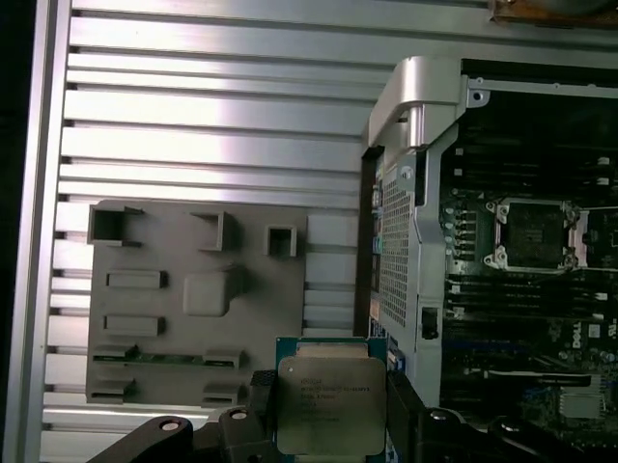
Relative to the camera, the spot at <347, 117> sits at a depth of 41.1 centimeters.
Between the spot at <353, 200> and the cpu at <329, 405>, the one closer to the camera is the cpu at <329, 405>.
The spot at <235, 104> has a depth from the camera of 40.9 centimeters.
